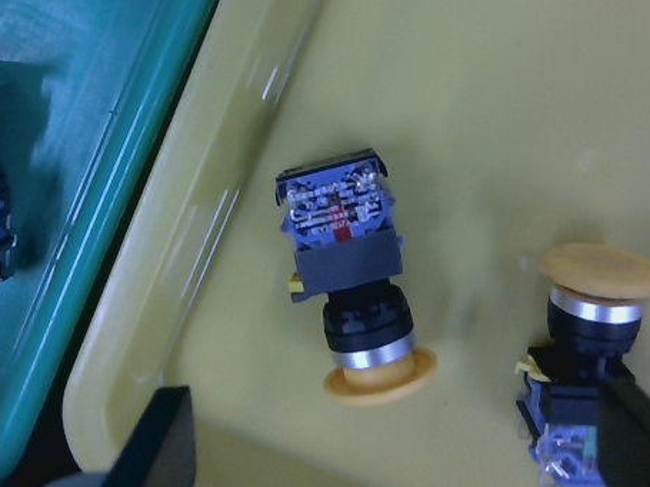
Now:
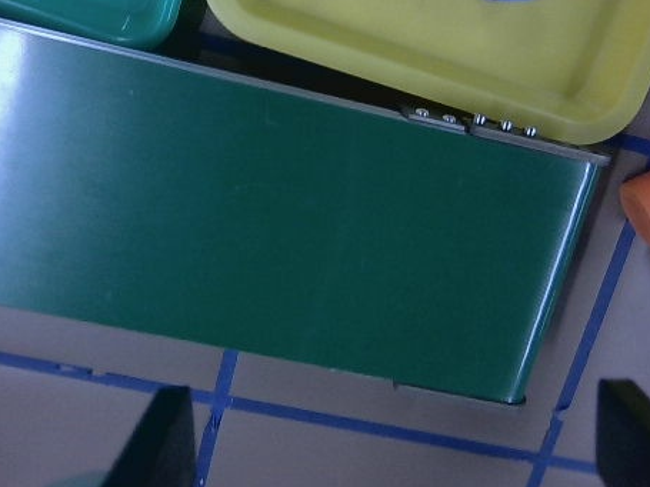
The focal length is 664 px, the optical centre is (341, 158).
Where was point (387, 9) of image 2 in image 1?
[375, 439]
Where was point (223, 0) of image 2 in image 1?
[95, 447]
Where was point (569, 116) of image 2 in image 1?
out of view
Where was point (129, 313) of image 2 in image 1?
out of view
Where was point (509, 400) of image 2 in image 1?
out of view
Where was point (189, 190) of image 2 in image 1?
out of view
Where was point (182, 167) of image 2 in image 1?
out of view
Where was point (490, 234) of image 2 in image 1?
out of view
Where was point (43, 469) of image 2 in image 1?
out of view
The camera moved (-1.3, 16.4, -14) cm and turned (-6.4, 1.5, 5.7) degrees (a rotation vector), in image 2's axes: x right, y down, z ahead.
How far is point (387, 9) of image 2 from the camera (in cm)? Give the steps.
Match in image 1: (375, 439)
Lens distortion: small
With the camera's turn undone = (375, 439) rotated by (6.4, -1.5, -5.7) degrees = (380, 351)
Shift in y = 351 - 9 = 342 px
Pixels from centre = 351 - 158 = 193 px
Depth = (focal length × move down - pixels from centre × move ahead) / shift = (664 × 16.4 - 193 × (-14)) / 342 = (10889.6 - (-2702)) / 342 = 13591.6 / 342 = 39.7 cm
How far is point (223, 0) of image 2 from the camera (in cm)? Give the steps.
Match in image 1: (95, 447)
Lens distortion: small
With the camera's turn undone = (95, 447) rotated by (6.4, -1.5, -5.7) degrees = (112, 387)
Shift in y = 387 - 0 = 387 px
Pixels from centre = 387 - 158 = 229 px
Depth = (focal length × move down - pixels from centre × move ahead) / shift = (664 × 16.4 - 229 × (-14)) / 387 = (10889.6 - (-3206)) / 387 = 14095.6 / 387 = 36.4 cm
